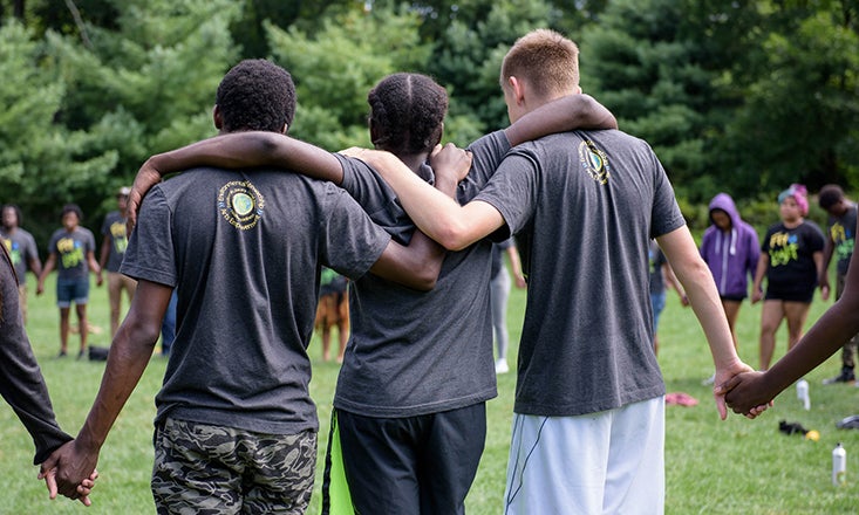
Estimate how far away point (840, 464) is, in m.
6.602
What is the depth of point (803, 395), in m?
9.547
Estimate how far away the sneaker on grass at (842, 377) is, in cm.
1118.0
